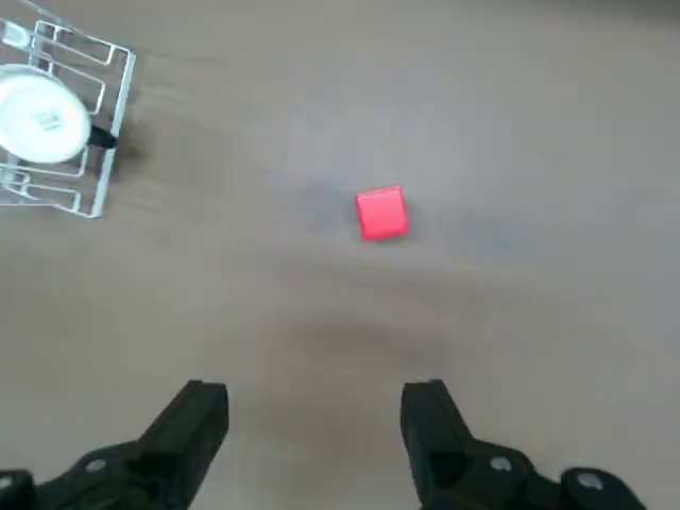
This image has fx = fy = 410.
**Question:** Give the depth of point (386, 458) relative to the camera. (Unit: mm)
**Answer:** ~582 millimetres

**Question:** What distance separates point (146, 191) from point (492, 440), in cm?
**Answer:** ~59.0 centimetres

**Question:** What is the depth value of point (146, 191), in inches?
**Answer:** ~22.1 inches

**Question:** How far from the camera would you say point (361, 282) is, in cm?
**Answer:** ~55.3 centimetres

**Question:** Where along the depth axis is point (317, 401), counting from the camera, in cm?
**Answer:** ~57.9 centimetres

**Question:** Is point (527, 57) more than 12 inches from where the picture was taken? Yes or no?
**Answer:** yes

